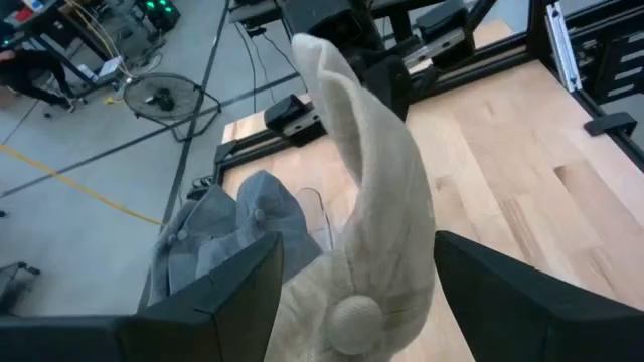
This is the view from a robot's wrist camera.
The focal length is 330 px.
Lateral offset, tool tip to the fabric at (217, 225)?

left: 17 cm

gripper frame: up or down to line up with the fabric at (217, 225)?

down

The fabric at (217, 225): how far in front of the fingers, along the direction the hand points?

34 cm

